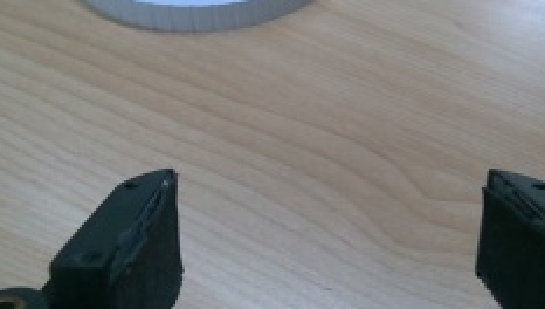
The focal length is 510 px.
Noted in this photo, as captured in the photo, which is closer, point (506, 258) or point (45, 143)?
point (506, 258)

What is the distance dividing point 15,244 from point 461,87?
20.0 cm

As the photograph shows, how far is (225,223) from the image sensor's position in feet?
0.631

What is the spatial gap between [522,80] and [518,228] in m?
0.181

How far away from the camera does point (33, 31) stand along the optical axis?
26.2 cm

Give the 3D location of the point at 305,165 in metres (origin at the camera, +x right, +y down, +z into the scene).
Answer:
(0.014, 0.004, 0.209)

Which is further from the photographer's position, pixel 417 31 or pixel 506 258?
pixel 417 31

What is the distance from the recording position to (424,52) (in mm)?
250

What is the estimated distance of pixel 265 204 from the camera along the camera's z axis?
0.198m

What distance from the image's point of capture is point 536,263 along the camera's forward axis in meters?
0.078

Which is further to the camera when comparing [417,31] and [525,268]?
[417,31]

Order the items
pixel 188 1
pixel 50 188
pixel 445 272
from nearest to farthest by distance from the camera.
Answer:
pixel 445 272
pixel 50 188
pixel 188 1

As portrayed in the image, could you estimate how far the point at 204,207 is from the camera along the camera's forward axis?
0.646ft

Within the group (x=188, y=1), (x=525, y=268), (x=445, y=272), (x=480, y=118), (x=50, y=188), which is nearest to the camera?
(x=525, y=268)

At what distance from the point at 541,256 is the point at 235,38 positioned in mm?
204

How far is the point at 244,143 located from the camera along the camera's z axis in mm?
216

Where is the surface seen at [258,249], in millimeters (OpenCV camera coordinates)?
(-5, 35, 186)

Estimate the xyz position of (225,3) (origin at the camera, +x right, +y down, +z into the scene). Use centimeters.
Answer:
(-2.3, -7.3, 25.2)

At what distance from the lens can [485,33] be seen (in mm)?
259

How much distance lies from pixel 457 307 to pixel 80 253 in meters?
0.142

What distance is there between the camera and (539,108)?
22.7 centimetres

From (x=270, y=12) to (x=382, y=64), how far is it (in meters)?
0.063

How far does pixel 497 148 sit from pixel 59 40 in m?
0.213
